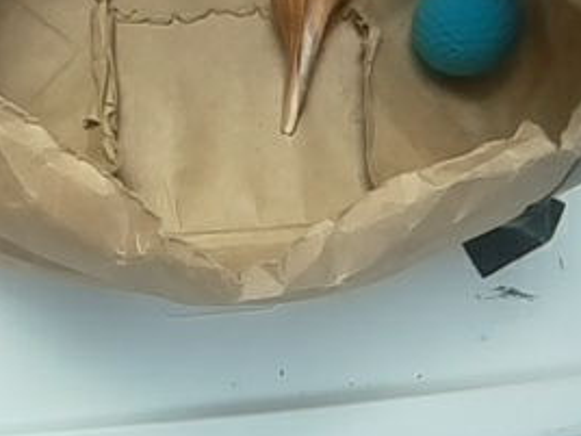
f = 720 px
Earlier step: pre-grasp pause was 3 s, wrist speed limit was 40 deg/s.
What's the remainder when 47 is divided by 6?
The remainder is 5, since 6 times 7 is 42.

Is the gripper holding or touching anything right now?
No gripper fingers are visible in the frame, so no grasp or contact can be seen.

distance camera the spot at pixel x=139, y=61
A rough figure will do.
around 295 millimetres

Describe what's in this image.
An open, crumpled brown paper bag on a white surface holds a blue ball and a brown pointed object that looks like a shell, with a piece of black material by the bag's right side.

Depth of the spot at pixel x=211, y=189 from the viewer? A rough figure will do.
around 289 millimetres

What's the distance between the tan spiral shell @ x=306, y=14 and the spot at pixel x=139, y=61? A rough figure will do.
around 69 millimetres

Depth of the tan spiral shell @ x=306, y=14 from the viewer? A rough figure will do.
around 301 millimetres

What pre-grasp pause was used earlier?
3 s

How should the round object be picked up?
Center the grip across its middle and squeeze gently so it doesn't roll away.

